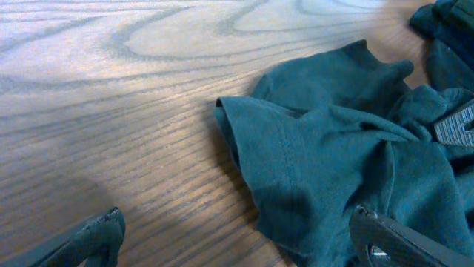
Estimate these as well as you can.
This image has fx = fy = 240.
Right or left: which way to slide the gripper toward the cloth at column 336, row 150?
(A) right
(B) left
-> (A)
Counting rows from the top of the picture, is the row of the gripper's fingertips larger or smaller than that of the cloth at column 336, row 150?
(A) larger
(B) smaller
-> (A)
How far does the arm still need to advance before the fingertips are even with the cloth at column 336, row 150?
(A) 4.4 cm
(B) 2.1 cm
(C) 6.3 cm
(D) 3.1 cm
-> (C)
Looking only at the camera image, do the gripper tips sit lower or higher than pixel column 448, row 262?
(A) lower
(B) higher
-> (B)
